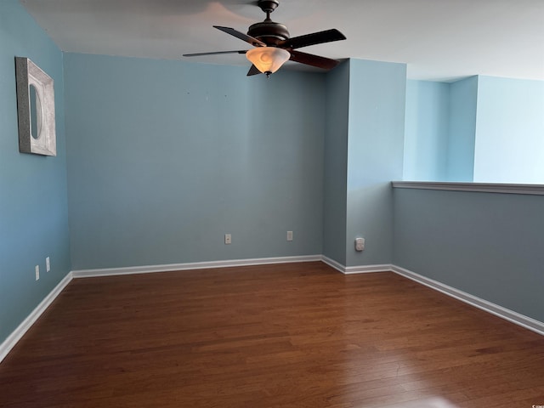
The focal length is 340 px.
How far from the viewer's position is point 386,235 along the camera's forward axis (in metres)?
3.92

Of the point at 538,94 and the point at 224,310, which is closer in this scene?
the point at 224,310

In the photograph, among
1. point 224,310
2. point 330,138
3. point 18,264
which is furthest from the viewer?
point 330,138

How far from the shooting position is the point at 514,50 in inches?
133

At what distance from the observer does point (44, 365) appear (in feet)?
6.36

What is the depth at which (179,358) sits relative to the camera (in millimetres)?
2021

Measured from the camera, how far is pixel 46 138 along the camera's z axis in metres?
2.81

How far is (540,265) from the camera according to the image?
2.35 metres

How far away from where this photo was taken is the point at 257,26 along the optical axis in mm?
2238

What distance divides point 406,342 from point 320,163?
2.48 meters

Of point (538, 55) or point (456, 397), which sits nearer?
point (456, 397)

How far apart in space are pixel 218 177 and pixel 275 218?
86 cm

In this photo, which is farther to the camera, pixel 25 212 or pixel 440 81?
pixel 440 81

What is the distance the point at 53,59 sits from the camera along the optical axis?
10.4 feet

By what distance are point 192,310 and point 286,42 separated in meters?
2.11

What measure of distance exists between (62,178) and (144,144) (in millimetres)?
867

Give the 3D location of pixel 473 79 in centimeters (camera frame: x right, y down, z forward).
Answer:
(254, -157, 430)

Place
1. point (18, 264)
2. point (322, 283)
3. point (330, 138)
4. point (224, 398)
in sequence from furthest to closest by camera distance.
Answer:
1. point (330, 138)
2. point (322, 283)
3. point (18, 264)
4. point (224, 398)

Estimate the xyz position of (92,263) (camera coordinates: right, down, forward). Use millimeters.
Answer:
(-1925, 633, 3652)

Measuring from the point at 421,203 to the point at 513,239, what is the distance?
3.40 feet

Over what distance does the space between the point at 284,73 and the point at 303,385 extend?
3.35 m

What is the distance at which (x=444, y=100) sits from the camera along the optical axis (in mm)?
4594

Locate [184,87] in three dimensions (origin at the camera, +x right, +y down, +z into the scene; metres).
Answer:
(-0.97, -1.28, 3.75)
